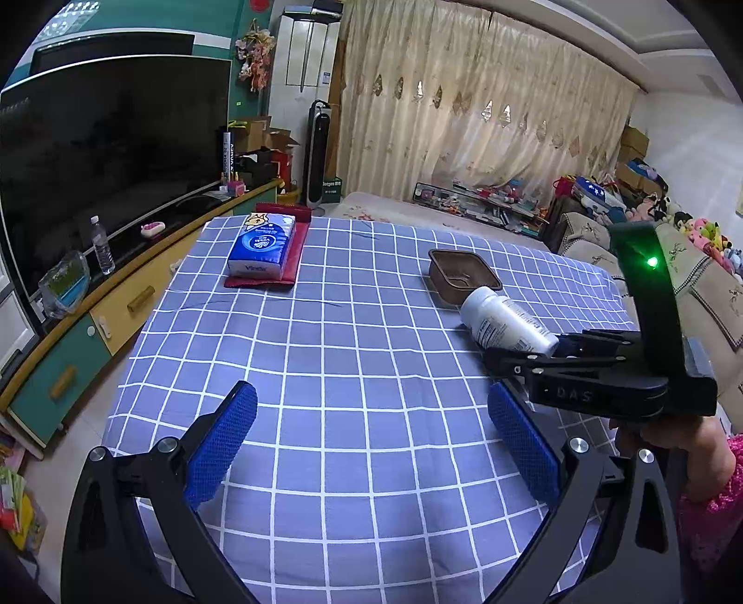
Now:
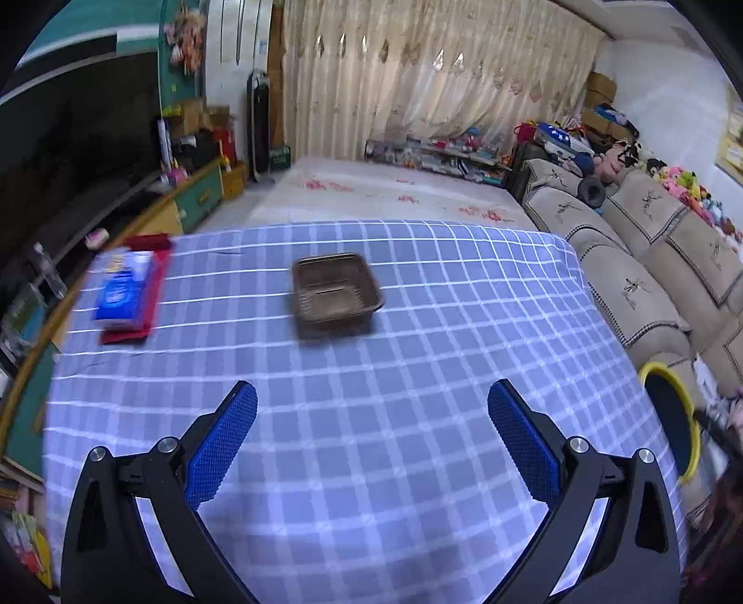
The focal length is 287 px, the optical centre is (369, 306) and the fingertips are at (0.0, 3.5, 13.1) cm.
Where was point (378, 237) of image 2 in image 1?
[482, 247]
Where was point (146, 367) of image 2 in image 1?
[288, 309]
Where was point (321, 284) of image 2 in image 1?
[447, 274]
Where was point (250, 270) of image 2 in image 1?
[384, 252]
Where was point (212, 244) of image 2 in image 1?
[344, 226]
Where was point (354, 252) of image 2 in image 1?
[473, 252]
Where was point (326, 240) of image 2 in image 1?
[444, 242]
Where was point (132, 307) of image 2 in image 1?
[279, 255]
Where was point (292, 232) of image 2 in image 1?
[415, 231]
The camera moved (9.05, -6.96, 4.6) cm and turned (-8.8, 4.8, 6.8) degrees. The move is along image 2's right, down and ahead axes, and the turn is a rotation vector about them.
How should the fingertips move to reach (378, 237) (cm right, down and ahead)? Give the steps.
In image 1: (482, 247)
Lens distortion: too large to triangulate
Depth by eye ≈ 28.3 cm
Right of the camera = (x - centre x) * depth / focal length = (378 - 369) * 28.3 / 287 = 0.9 cm
Down from the camera = (y - centre y) * depth / focal length = (237 - 306) * 28.3 / 287 = -6.8 cm
From the fingertips = (right, down, depth) - fingertips = (0.9, -6.8, 28.3) - (0.0, 3.5, 13.1) = (0.9, -10.3, 15.2) cm
Between the fingers? no
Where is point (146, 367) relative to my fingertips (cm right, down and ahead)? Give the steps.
In image 1: (288, 309)
Lens distortion: too large to triangulate
Depth by eye ≈ 17.0 cm
Right of the camera ≈ -17.5 cm
Down from the camera ≈ 4.8 cm
From the fingertips = (right, down, depth) - fingertips = (-17.5, 4.8, 17.0) - (0.0, 3.5, 13.1) = (-17.5, 1.3, 3.9) cm
Between the fingers? no
